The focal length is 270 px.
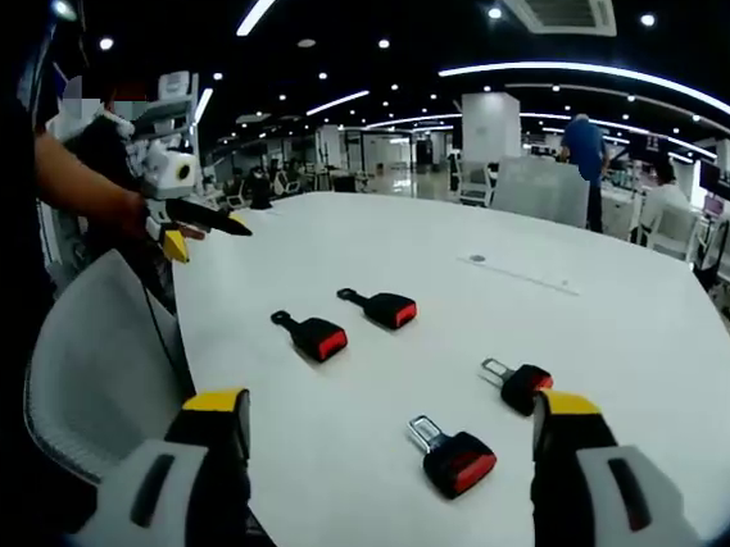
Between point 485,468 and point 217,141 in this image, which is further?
point 217,141

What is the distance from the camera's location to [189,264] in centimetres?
72.3

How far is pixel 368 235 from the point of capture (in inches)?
32.27

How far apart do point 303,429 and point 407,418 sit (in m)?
0.10

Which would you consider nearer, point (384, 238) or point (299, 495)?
point (299, 495)

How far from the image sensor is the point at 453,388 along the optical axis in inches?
10.50

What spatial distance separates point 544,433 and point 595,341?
1.157 ft

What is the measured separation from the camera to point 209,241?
952 millimetres

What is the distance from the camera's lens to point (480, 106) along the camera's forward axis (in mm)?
4233

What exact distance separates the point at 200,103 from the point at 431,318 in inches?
208.51

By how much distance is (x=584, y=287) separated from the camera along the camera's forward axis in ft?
1.38

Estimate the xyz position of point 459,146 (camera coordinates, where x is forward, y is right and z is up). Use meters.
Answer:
(5.312, 2.083, 2.847)

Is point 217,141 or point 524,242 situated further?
point 217,141

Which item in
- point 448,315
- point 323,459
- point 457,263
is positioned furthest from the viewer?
point 457,263

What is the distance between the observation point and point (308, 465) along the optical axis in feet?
0.64

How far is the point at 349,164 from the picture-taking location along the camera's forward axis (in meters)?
6.15

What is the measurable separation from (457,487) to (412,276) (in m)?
0.42

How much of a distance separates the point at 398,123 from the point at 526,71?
3.34m

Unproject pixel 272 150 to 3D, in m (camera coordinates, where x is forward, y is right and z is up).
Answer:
(5.943, -2.315, 3.030)

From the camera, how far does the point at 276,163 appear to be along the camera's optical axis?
18.947ft

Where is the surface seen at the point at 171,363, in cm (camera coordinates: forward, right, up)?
(33.5, -31.3, -14.2)

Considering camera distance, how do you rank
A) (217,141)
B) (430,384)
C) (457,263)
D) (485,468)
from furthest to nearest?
(217,141)
(457,263)
(430,384)
(485,468)

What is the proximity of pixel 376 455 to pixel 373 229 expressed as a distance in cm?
72.6
